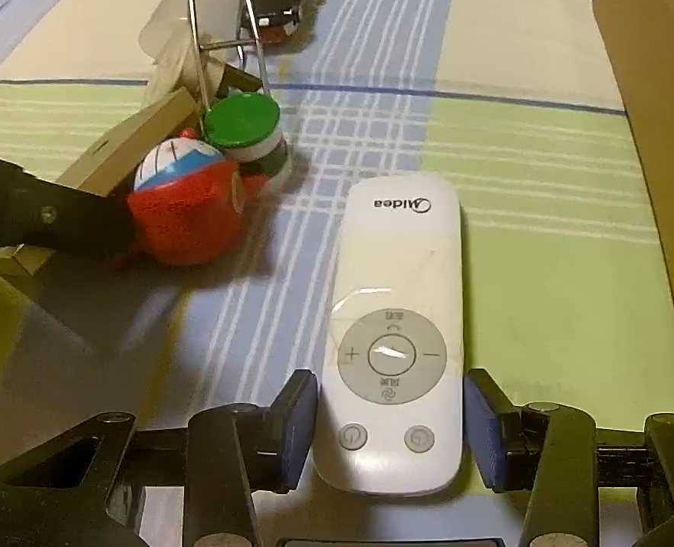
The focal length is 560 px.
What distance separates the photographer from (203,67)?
0.225 meters

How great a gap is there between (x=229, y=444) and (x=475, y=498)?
0.294ft

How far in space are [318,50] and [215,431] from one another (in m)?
0.237

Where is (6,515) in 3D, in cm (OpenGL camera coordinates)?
(-4.2, -3.1, -5.9)

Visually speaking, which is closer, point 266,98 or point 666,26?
point 666,26

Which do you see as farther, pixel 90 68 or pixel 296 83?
pixel 90 68

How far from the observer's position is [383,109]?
9.88 inches

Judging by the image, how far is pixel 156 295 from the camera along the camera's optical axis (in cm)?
20.9

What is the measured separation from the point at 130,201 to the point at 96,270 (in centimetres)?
5.1

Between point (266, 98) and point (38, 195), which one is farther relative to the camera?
point (266, 98)

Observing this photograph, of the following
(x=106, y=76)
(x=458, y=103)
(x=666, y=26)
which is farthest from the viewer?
(x=106, y=76)

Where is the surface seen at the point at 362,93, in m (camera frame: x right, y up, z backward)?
(0.011, 0.083, -0.259)

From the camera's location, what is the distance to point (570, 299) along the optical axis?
0.187m

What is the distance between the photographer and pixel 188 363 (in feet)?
0.629

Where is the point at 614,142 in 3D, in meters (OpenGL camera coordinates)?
(0.120, 0.056, -0.225)

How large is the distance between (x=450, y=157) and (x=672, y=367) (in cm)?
12.1

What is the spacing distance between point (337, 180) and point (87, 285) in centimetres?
11.0

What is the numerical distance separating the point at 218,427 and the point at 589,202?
0.174 m

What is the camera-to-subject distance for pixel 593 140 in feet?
0.747

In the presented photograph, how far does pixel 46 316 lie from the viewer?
20.9 centimetres

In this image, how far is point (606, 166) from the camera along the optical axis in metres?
0.219

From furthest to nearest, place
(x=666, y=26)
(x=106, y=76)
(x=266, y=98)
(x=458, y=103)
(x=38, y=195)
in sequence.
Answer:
(x=106, y=76), (x=458, y=103), (x=266, y=98), (x=666, y=26), (x=38, y=195)

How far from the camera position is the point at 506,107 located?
0.799 ft
